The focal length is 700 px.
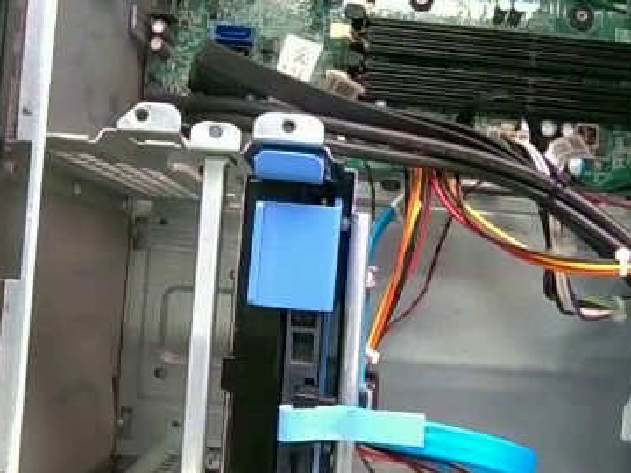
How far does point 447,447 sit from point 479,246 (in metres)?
0.182

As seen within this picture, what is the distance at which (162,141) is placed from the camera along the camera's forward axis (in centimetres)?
19.0

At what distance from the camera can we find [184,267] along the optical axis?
33.0cm

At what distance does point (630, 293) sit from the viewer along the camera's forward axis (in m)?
0.300

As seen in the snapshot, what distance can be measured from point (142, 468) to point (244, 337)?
0.435ft

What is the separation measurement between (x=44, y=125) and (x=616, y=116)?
247 millimetres

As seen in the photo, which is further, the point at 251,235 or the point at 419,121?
the point at 419,121

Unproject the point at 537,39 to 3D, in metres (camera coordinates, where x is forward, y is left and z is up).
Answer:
(0.311, -0.100, 0.089)

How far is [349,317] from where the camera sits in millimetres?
182

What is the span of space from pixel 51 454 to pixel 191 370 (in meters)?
0.088

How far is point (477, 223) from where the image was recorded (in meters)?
0.246

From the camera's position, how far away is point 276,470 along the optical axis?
6.83 inches

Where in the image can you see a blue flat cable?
[411, 440]

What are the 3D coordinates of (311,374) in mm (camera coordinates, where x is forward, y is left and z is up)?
(176, 1, -35)

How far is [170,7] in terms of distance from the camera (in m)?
0.314

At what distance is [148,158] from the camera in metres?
0.212

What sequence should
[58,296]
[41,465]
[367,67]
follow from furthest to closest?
1. [367,67]
2. [58,296]
3. [41,465]

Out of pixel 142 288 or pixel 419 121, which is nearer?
pixel 419 121
